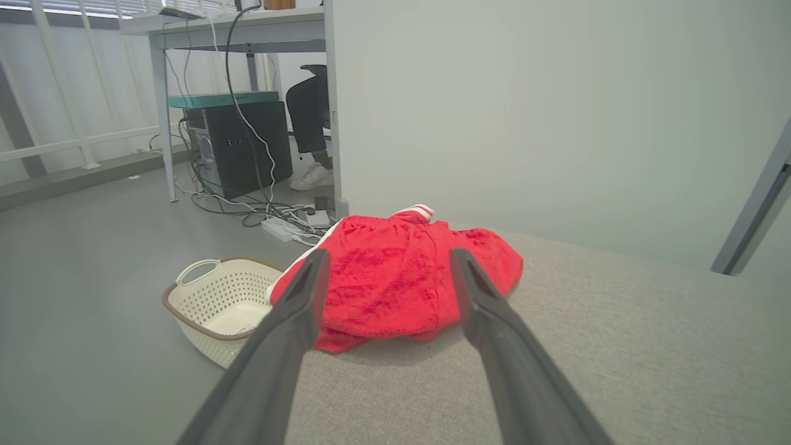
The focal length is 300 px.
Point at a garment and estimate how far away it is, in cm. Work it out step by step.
Position in the image: (306, 96)
Edges: (306, 80), (310, 152)
Span in pixels = √((310 - 306)² + (152 - 80)²) = 72 px
Actual span ≈ 33.6 cm
Depth = focal length · actual span / span in pixels = 300 · 33.6 / 72 = 140.0 cm
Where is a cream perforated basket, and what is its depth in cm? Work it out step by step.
Position in the image: (218, 306)
Edges: (189, 339), (248, 258)
Span in pixels = √((248 - 189)² + (339 - 258)²) = 100 px
Actual span ≈ 23.2 cm
Depth = focal length · actual span / span in pixels = 300 · 23.2 / 100 = 69.6 cm
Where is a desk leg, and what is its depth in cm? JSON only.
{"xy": [157, 53], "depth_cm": 115.6}
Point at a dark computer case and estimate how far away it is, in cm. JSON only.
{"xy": [224, 139], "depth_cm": 137.9}
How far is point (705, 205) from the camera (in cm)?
62.2
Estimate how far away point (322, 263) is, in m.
0.097
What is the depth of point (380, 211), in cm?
92.9
